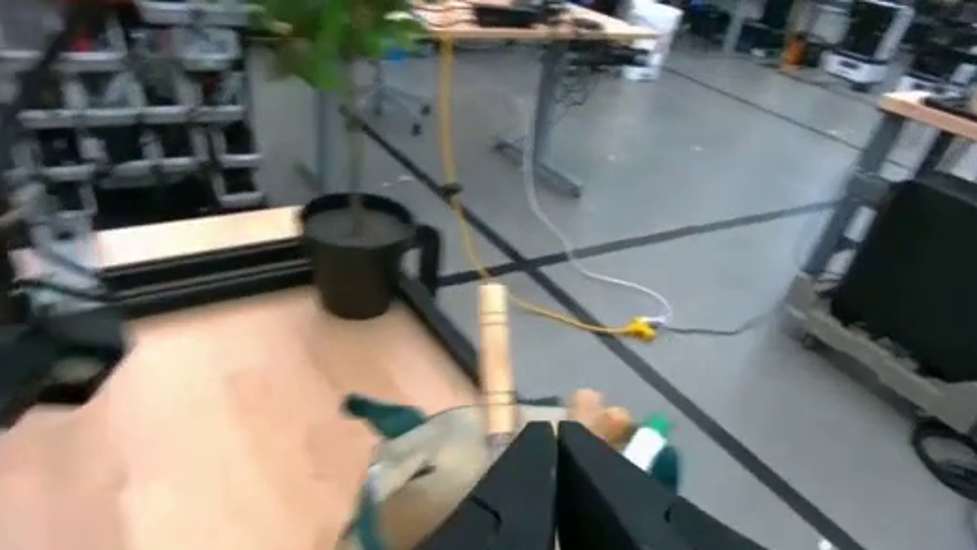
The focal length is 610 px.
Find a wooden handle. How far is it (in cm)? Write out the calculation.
Location: (497, 385)
Edges: (490, 283), (501, 433)
Apparent span = sqrt((501 - 490)^2 + (433 - 283)^2) = 150 px
Real span ≈ 9.0 cm
Distance from the camera = focal length * real span / apparent span = 610 * 9.0 / 150 = 36.6 cm
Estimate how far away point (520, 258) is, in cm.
248.3
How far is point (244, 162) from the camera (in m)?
2.104
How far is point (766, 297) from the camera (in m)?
2.522
